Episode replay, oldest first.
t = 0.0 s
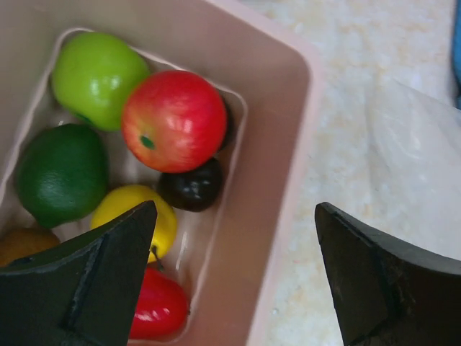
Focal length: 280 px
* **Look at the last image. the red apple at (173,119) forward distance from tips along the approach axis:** 72mm
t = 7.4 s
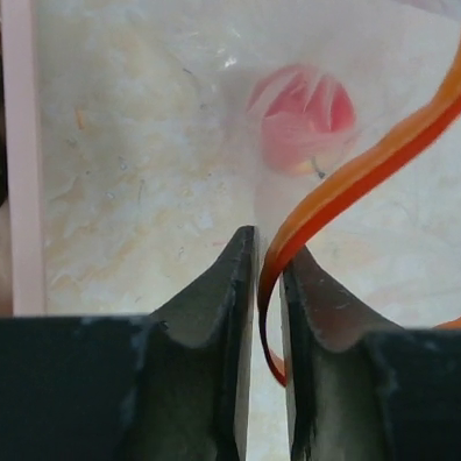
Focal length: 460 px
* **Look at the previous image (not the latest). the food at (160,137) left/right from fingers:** left 54mm
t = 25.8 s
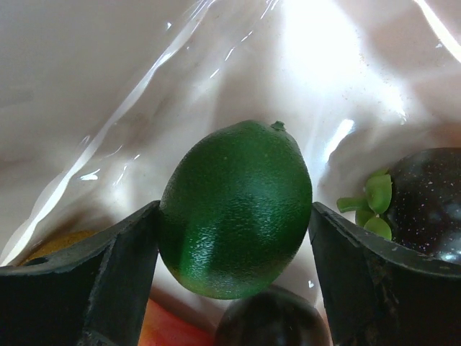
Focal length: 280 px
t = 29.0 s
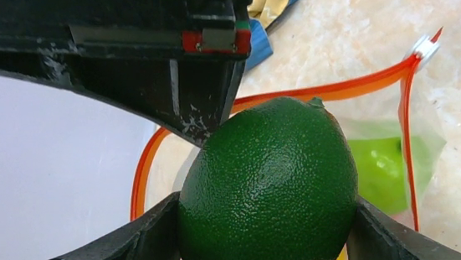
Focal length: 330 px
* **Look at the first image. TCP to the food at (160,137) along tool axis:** 65mm
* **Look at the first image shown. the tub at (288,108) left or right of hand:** right
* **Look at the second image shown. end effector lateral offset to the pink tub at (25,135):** left 102mm
